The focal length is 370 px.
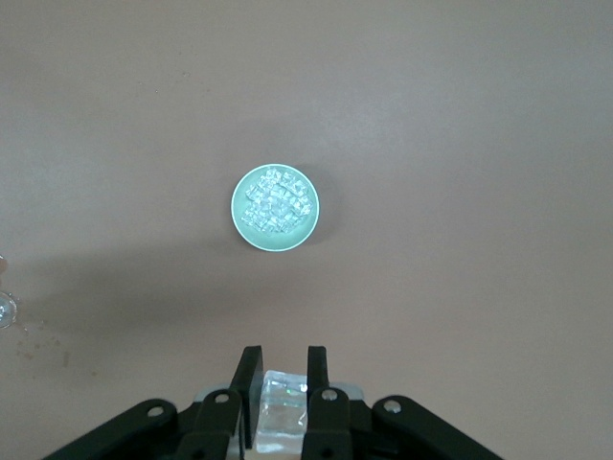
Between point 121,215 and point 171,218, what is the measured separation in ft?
0.282

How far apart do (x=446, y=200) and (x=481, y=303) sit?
0.194 m

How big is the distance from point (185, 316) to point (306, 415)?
553mm

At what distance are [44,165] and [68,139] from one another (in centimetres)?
6.0

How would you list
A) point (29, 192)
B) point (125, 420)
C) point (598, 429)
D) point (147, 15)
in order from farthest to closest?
1. point (598, 429)
2. point (29, 192)
3. point (147, 15)
4. point (125, 420)

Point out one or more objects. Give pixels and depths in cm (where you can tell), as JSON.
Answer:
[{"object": "clear ice cube", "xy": [282, 407]}, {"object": "green bowl", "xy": [239, 220], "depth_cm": 58.5}]

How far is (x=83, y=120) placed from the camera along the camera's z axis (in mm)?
596

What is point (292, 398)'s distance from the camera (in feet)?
0.493

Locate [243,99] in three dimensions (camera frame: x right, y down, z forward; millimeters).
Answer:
(-104, -212, 592)

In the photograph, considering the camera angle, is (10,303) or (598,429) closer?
(10,303)

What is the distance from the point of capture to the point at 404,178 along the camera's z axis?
24.17 inches

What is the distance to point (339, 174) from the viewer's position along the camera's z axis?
0.612 metres

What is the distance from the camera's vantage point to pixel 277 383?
0.156m

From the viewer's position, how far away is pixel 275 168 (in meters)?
0.570

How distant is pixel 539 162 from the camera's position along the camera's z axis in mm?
611

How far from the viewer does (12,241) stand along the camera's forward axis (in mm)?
625

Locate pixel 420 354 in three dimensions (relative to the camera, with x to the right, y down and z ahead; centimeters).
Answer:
(20.2, 22.0, 66.4)

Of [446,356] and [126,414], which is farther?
[446,356]
